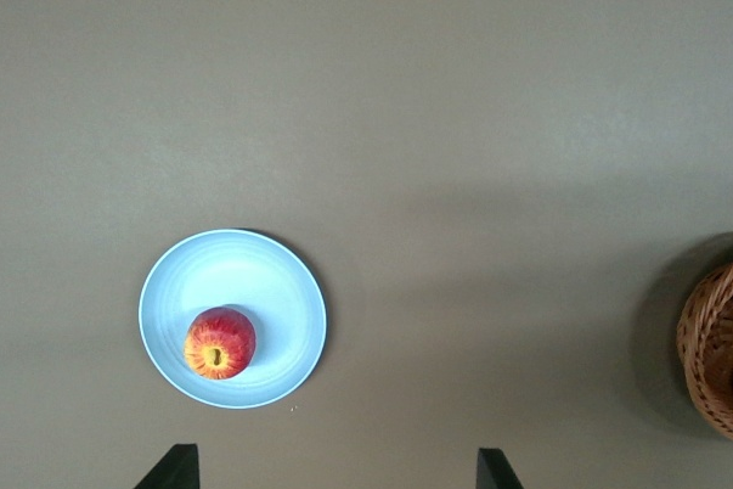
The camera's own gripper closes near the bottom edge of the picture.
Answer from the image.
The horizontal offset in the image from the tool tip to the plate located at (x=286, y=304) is 3.2 inches left.
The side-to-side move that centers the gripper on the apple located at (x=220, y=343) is 5.3 inches left.
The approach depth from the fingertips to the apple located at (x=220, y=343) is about 11.7 inches.
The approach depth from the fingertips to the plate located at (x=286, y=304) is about 14.0 inches.
